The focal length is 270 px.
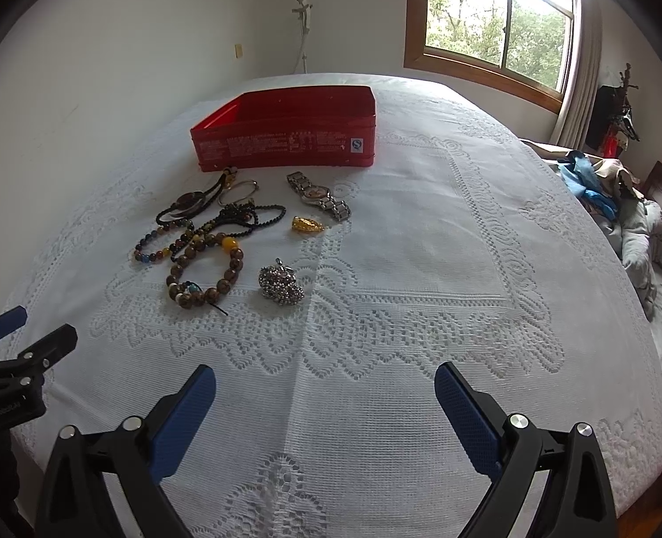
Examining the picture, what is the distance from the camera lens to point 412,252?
0.719 ft

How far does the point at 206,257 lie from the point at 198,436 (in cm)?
15.2

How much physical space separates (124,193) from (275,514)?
472 mm

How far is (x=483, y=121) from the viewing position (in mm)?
535

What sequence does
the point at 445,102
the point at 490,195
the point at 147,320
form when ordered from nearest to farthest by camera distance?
the point at 147,320 < the point at 490,195 < the point at 445,102

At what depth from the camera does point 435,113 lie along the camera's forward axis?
524mm

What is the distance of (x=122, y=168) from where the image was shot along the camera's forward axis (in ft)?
1.388

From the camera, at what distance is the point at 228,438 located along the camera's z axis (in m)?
0.124

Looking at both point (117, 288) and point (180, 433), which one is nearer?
point (180, 433)

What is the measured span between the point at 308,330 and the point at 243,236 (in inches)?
4.56

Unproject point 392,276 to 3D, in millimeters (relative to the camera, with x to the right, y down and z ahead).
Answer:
(47, 5, 202)

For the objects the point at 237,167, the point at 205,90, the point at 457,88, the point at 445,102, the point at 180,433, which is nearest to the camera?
the point at 180,433

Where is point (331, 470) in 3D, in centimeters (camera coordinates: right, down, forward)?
(0.1, 10.5, 11.3)

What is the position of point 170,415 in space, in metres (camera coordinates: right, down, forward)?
(-0.050, 0.044, 0.064)

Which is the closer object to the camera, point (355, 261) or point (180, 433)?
point (180, 433)

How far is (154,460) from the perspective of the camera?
4.8 cm

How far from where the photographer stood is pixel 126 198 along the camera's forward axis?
1.070 ft

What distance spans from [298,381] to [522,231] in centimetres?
27.0

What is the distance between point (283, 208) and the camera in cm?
26.3

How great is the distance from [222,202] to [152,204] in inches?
4.67

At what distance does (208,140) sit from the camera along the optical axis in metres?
0.304

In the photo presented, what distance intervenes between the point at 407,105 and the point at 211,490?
73.5cm

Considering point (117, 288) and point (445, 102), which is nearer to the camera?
point (117, 288)
